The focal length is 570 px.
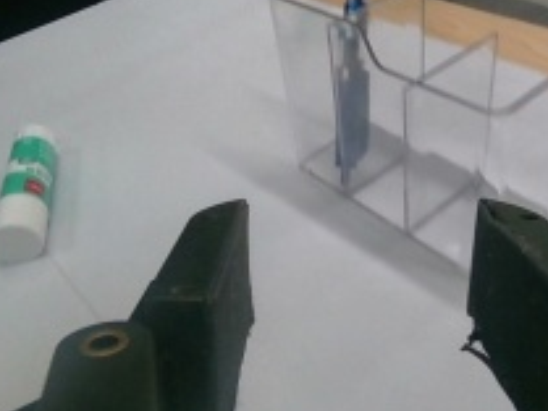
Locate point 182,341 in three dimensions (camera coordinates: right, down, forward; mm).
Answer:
(-12, 17, 74)

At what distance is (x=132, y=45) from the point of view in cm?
47.6

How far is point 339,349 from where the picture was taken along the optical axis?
228 millimetres

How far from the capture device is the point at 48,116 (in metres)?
0.408

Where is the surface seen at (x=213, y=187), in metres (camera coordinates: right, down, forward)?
(-0.033, -0.010, 0.320)

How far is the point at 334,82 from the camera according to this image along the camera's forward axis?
25.1 centimetres

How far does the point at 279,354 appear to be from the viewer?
0.231 meters

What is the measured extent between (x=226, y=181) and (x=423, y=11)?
0.137m

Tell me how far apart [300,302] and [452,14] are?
0.145 metres

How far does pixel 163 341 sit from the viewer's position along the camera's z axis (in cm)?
7.4

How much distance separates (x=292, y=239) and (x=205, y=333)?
0.681 ft

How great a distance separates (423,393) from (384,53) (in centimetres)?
14.8

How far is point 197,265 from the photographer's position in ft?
0.265

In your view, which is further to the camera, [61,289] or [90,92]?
[90,92]

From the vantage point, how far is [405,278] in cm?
25.0

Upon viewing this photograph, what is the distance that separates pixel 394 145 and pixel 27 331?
7.20 inches

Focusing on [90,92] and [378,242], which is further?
[90,92]

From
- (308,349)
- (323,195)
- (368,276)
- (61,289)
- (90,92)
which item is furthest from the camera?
(90,92)

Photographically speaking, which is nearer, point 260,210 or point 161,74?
point 260,210

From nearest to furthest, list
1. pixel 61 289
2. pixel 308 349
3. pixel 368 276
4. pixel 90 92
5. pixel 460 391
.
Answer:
1. pixel 460 391
2. pixel 308 349
3. pixel 368 276
4. pixel 61 289
5. pixel 90 92

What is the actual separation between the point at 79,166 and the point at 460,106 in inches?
9.56

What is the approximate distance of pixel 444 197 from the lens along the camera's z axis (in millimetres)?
230

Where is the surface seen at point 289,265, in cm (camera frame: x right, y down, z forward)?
(0.8, 2.8, 26.7)
